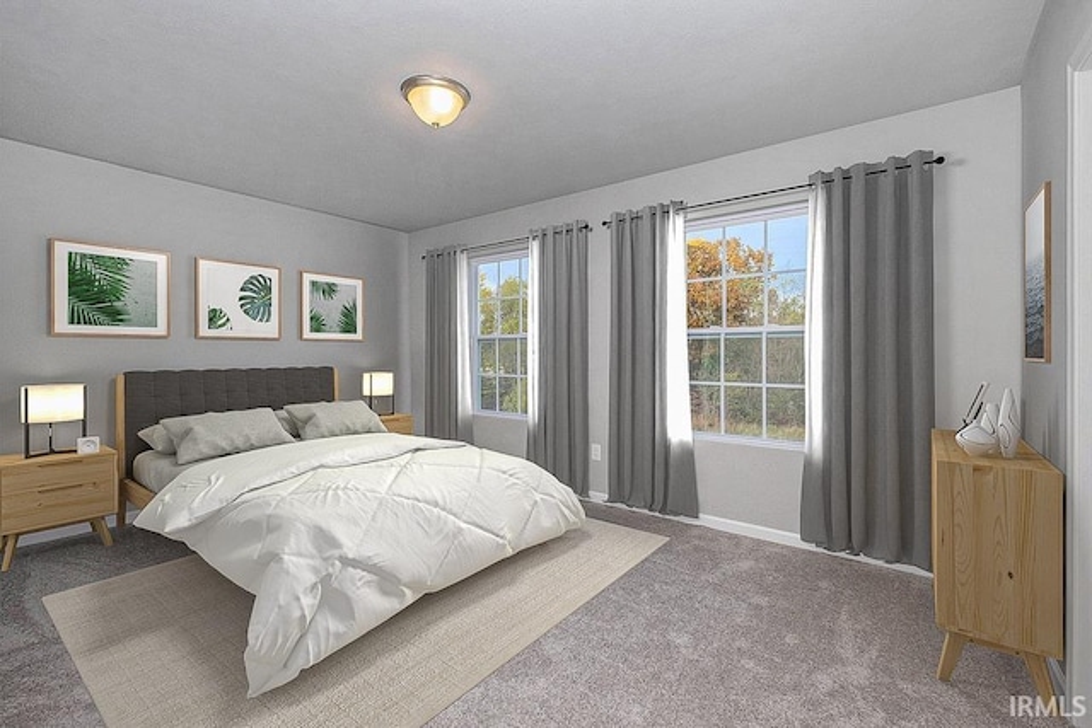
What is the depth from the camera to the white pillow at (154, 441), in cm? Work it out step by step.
Edge pixels: (152, 424), (172, 454)
Real span parallel to the image plane ~ 24.3 cm
Span in pixels = sqrt((172 - 152)**2 + (454 - 424)**2) = 36 px
Focal length ~ 520 px
Distance from the camera = focal length * real span / span in pixels = 520 * 24.3 / 36 = 351.0 cm
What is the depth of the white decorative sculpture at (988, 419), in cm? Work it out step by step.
Edge pixels: (1008, 387), (1008, 458)
Real span parallel to the image plane ~ 26.9 cm
Span in pixels = 458 - 387 = 71 px
Distance from the camera = focal length * real span / span in pixels = 520 * 26.9 / 71 = 197.0 cm
